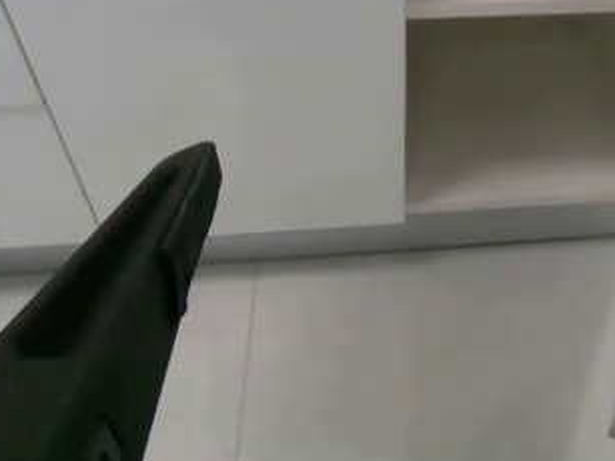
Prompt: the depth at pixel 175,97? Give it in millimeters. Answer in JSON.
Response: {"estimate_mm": 744}

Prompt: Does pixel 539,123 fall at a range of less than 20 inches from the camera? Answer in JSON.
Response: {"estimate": false}

